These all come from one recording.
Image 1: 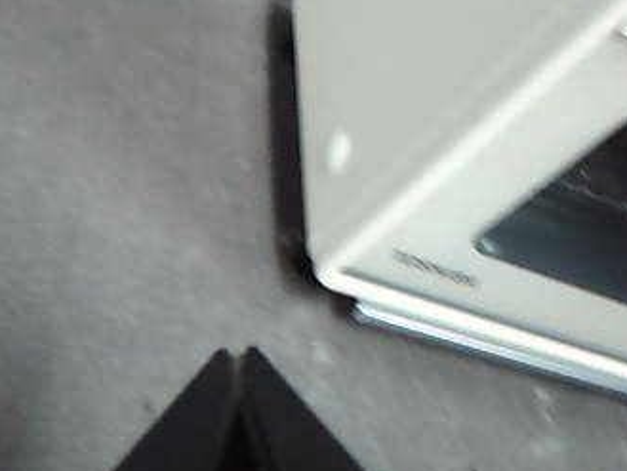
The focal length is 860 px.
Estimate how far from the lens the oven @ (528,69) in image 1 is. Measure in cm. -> 26.8 centimetres from the camera.
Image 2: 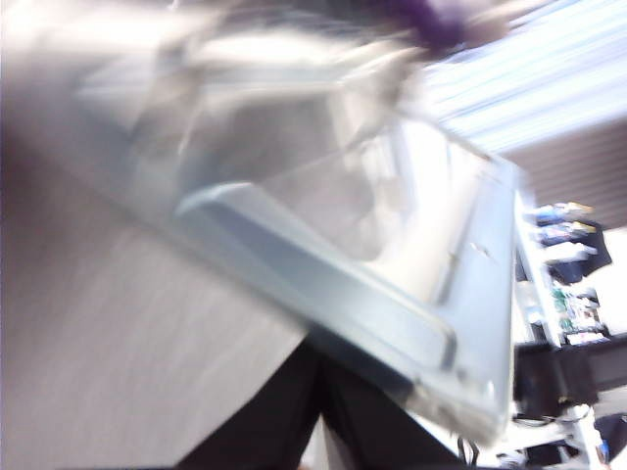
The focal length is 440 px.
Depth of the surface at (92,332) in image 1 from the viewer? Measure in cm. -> Maybe 30.8 centimetres.
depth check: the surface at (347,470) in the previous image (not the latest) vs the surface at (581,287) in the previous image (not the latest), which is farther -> the surface at (581,287) in the previous image (not the latest)
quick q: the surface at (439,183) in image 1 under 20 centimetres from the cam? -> no
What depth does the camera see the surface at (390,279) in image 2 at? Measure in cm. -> It's about 15.2 centimetres away.
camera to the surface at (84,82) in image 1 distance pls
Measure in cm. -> The surface at (84,82) in image 1 sits about 37.3 centimetres away.
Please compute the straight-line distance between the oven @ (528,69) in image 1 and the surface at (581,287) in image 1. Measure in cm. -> Best guess: 12.7 centimetres.
